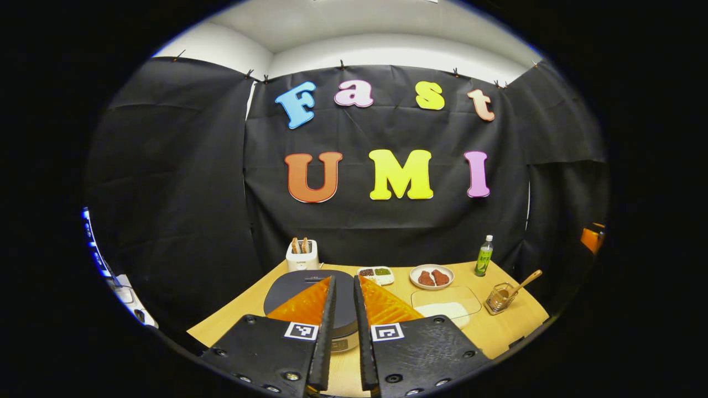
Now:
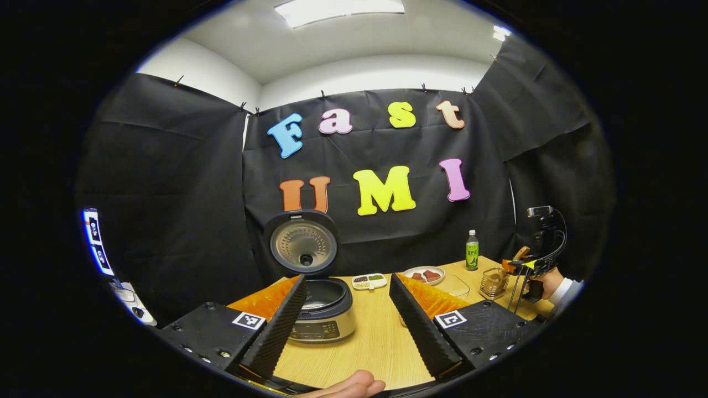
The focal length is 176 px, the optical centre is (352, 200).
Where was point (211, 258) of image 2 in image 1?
[206, 240]
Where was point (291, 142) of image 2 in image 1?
[302, 112]
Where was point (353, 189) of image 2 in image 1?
[367, 170]
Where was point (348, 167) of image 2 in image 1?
[364, 145]
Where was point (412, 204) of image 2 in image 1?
[430, 194]
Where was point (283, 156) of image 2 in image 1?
[291, 126]
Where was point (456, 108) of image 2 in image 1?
[487, 99]
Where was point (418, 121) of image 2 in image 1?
[447, 105]
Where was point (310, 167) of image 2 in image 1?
[321, 141]
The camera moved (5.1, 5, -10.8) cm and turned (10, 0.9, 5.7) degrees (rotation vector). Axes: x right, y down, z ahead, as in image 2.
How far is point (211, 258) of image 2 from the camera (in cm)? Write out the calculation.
Same point in image 1: (206, 240)
Lens distortion: too large to triangulate
Depth by eye ≈ 69.6 cm
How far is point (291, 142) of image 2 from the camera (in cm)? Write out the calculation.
Same point in image 1: (302, 112)
Lens distortion: too large to triangulate
Depth by eye ≈ 107.5 cm
